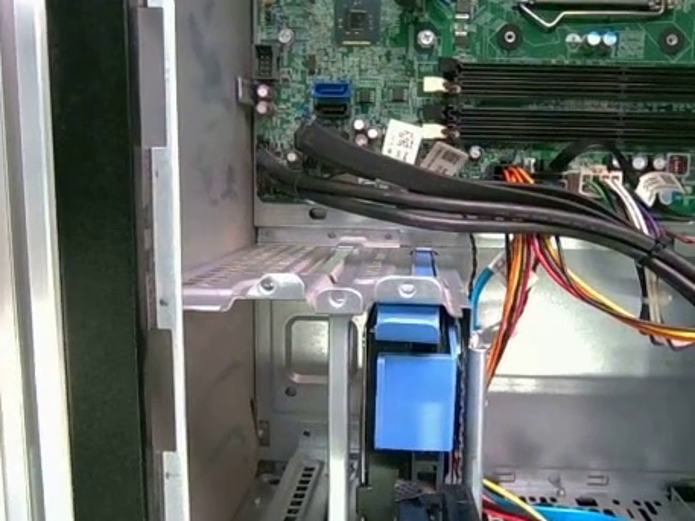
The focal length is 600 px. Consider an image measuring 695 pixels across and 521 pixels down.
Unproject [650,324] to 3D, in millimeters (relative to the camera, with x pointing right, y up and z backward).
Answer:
(112, -24, -213)

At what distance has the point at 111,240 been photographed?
0.146 metres

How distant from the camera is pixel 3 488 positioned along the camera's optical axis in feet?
1.190

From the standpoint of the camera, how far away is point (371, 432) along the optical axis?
16.5 centimetres

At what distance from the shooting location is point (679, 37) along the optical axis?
0.268 m

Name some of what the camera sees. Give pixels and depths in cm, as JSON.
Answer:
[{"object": "disk", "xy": [412, 397], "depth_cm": 16.0}]

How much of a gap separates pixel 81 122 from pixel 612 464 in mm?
306

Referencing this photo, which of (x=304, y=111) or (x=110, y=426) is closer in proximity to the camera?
(x=110, y=426)

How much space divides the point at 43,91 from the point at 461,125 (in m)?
0.222

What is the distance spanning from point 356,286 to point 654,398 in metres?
0.229

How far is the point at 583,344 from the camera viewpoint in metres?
0.311

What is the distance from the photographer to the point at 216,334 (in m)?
0.264

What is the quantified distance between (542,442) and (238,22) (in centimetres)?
26.3

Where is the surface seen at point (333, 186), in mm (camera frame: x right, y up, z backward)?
(-5, 29, -238)

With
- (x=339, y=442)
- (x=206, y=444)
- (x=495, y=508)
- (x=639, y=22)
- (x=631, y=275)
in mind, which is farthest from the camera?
(x=631, y=275)

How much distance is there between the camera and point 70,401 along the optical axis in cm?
15.3

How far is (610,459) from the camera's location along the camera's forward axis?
0.317 m

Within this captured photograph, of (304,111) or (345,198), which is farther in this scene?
(304,111)
